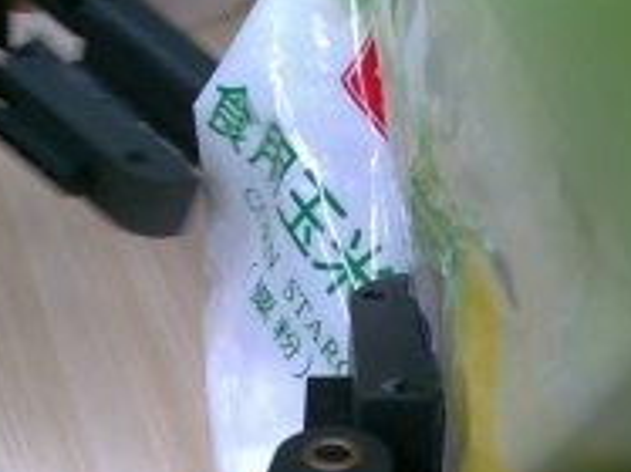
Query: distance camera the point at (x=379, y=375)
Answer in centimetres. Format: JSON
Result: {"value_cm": 8.1}
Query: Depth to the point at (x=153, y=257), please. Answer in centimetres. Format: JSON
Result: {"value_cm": 25.5}
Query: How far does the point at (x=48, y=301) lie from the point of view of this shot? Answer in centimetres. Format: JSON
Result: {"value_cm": 25.2}
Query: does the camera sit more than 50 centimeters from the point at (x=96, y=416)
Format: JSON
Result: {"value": false}
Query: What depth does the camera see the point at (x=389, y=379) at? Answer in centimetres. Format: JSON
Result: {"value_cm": 8.1}
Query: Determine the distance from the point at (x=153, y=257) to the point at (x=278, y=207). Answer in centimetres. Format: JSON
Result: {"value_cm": 13.7}
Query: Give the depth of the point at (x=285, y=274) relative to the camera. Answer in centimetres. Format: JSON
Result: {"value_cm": 12.9}
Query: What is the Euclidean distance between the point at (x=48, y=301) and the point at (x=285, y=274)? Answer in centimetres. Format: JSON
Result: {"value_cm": 15.0}
